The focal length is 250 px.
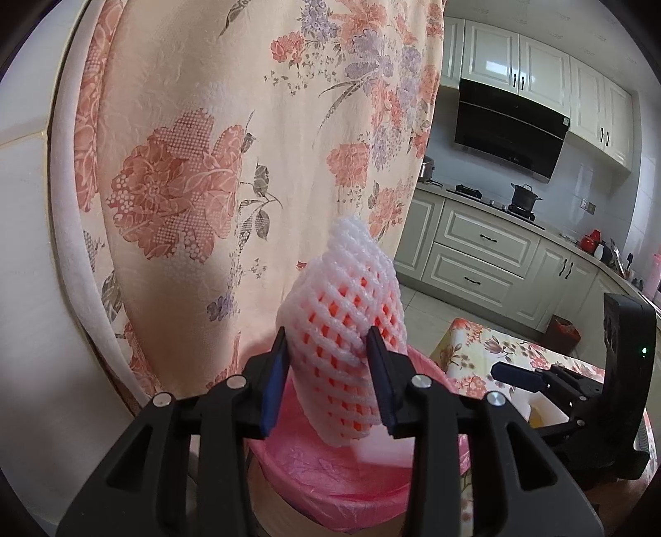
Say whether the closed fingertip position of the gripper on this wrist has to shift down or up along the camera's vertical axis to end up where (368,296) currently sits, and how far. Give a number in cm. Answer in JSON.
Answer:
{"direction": "up", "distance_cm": 2.4}

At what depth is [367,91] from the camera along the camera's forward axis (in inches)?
10.42

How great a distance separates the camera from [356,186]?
0.331 m

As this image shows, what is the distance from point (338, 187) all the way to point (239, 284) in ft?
0.570

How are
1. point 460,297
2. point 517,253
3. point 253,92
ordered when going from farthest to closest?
point 460,297, point 517,253, point 253,92

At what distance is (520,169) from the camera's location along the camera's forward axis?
1.537m

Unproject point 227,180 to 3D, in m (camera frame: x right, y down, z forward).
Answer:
(-0.065, -0.059, 0.148)

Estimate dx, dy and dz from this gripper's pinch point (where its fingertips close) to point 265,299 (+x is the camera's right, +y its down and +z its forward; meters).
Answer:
(-0.073, -0.003, 0.161)

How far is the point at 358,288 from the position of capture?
0.110 m

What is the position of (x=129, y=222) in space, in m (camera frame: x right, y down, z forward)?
(-0.120, -0.030, 0.117)

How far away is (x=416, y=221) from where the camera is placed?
1.709 metres

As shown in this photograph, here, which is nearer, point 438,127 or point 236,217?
point 236,217

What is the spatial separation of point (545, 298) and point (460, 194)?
0.984 m

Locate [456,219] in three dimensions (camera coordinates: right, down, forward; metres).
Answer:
(0.866, -0.357, 1.555)

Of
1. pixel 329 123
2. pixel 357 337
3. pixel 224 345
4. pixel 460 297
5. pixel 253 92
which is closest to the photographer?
pixel 357 337

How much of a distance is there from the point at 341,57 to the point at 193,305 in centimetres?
30.6

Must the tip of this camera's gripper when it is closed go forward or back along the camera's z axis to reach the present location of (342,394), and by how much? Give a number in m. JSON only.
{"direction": "back", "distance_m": 0.024}

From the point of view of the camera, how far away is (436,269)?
1737 mm

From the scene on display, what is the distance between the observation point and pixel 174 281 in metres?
0.145

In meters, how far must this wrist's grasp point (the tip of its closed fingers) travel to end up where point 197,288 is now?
0.094

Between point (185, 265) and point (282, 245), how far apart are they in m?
0.148

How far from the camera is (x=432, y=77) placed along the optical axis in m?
0.471

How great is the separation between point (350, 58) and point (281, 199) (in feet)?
0.663

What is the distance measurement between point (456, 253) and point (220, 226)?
1.760 m

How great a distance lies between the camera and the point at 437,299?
1828 mm

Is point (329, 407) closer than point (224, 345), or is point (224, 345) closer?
point (329, 407)

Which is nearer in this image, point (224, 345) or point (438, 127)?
point (224, 345)
